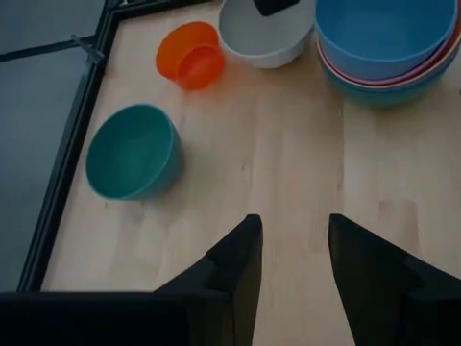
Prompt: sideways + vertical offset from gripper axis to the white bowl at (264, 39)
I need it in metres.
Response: 0.020 m to the left; 0.089 m up

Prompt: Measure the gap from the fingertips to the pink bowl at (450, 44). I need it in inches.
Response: 12.5 in

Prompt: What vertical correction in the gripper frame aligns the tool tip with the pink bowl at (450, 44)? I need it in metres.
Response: 0.075 m up

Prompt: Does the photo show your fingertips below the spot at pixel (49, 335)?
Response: no

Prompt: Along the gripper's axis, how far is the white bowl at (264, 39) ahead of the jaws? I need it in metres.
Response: 0.410 m

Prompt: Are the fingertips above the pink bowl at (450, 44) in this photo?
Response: no

